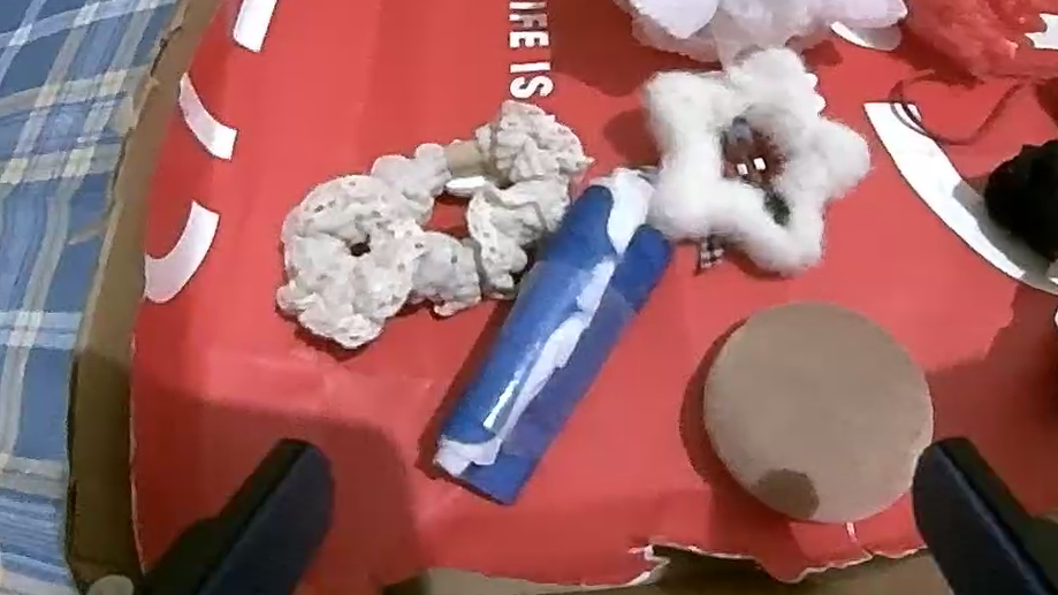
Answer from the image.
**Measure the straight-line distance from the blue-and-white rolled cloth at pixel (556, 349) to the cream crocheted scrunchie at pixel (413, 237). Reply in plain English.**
The blue-and-white rolled cloth at pixel (556, 349) and the cream crocheted scrunchie at pixel (413, 237) sit about 3.8 cm from each other.

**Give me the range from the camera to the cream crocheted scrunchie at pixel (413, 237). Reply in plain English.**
The cream crocheted scrunchie at pixel (413, 237) appears at a camera distance of 14.4 cm.

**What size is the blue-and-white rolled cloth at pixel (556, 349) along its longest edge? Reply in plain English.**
A ruler laid along the blue-and-white rolled cloth at pixel (556, 349) would read about 8.0 cm.

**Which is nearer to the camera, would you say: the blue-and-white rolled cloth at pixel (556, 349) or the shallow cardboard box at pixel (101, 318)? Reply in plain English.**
From the camera's viewpoint, the closer of the blue-and-white rolled cloth at pixel (556, 349) and the shallow cardboard box at pixel (101, 318) is the shallow cardboard box.

